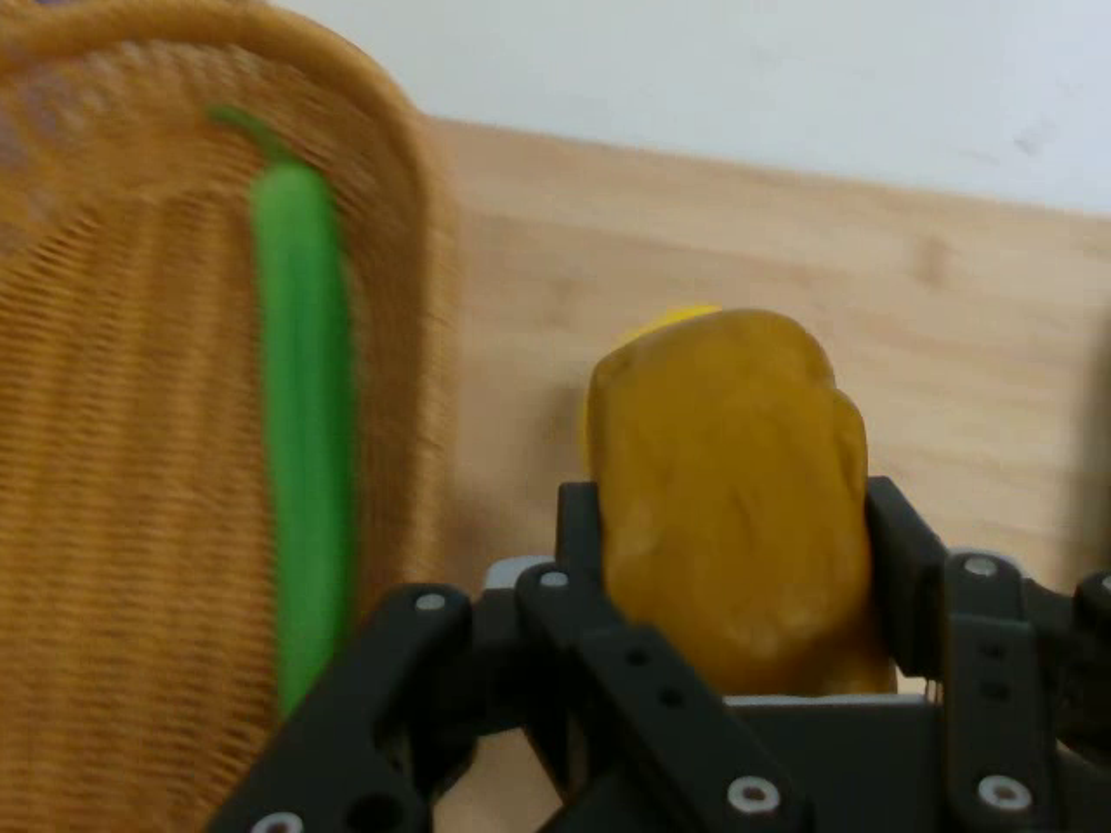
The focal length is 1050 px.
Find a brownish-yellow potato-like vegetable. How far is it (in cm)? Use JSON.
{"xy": [726, 438], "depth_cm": 16.9}
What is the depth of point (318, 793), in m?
0.10
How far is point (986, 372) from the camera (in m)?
0.40
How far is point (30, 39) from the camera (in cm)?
41.0
